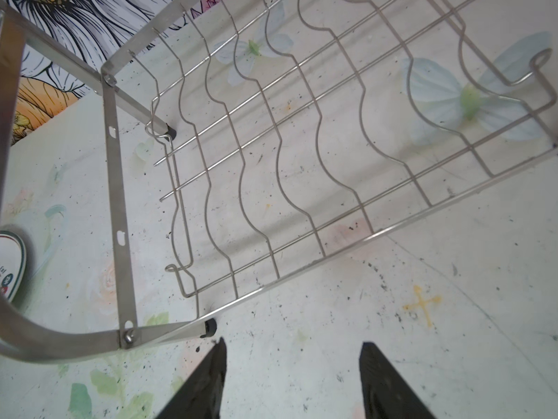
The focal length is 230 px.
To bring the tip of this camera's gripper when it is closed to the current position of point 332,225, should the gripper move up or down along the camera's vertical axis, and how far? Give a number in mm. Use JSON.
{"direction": "up", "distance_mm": 42}

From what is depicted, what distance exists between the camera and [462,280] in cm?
15.3

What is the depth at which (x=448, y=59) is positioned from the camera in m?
0.198

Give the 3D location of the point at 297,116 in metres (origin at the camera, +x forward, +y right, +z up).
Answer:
(0.244, 0.019, 0.088)

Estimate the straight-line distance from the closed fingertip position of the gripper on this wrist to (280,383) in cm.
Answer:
11.9

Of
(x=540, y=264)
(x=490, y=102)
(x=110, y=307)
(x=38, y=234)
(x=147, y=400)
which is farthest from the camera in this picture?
(x=38, y=234)

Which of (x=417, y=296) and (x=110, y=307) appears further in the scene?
(x=110, y=307)

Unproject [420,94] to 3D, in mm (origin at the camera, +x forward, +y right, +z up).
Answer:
(200, 122, 92)

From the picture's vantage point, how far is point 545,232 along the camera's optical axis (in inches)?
5.61

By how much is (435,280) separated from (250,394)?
169mm

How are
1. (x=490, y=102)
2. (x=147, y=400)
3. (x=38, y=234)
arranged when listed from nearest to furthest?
1. (x=490, y=102)
2. (x=147, y=400)
3. (x=38, y=234)

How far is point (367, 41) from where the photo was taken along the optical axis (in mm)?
235

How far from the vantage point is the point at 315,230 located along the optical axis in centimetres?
20.4

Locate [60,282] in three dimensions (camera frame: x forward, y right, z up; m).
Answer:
(0.330, -0.293, -0.093)

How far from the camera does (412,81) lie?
0.205 metres

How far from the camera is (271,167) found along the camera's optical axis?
24.0cm

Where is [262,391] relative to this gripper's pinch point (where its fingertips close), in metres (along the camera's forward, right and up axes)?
(0.095, -0.018, -0.085)

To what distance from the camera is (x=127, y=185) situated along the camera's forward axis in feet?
1.074

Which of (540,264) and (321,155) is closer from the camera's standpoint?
(540,264)

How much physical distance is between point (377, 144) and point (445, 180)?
0.198ft

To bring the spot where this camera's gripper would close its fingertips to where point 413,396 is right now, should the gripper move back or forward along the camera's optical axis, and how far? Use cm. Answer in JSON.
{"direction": "back", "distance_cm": 3.2}

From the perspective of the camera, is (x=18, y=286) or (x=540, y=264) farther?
(x=18, y=286)

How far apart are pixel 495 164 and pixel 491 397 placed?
145 mm

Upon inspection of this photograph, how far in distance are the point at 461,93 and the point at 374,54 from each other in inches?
3.43

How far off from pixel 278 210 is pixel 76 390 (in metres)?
0.300

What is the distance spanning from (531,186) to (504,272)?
0.195 ft

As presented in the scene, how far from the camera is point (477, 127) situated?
0.175 m
